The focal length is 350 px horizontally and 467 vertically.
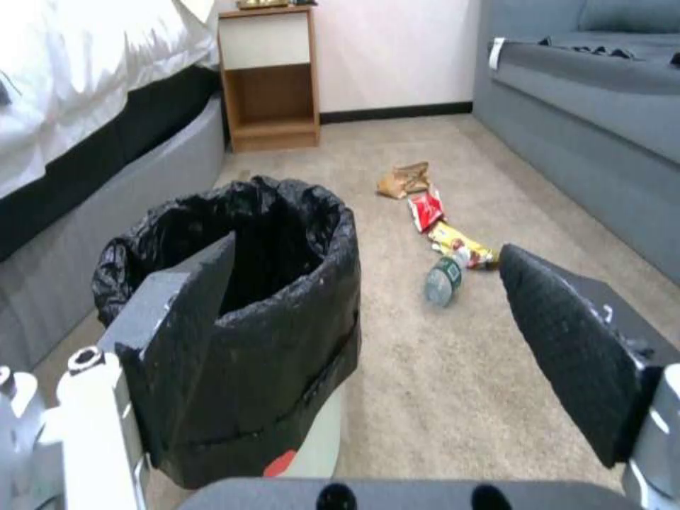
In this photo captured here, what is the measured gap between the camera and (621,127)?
819mm

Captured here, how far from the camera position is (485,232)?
93.6cm

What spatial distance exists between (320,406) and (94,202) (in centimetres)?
68.1

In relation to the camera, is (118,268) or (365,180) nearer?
(118,268)

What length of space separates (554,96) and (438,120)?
0.760m

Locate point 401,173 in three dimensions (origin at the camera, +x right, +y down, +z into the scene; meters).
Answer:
(0.207, -0.199, 1.140)

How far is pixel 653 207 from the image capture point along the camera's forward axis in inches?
29.50

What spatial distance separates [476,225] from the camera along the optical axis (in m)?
0.965

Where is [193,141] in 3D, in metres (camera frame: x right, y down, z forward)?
(-0.482, -0.280, 1.136)

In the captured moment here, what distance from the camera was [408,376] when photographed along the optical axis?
23.44 inches

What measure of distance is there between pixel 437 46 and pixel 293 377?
1.749m

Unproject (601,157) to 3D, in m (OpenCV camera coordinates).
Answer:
(0.683, -0.189, 0.891)

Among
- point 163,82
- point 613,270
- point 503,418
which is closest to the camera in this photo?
point 503,418

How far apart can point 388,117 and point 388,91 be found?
9.9cm

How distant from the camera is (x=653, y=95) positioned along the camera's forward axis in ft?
2.421

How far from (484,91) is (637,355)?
1.775m

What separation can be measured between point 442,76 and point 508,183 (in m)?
0.817

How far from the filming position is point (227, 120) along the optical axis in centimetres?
158.0

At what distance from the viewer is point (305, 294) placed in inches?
11.86

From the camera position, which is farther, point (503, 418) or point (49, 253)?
point (49, 253)

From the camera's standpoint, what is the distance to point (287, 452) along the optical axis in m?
0.338

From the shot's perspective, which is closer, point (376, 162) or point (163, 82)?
point (163, 82)

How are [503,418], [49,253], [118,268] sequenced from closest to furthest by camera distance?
[118,268], [503,418], [49,253]
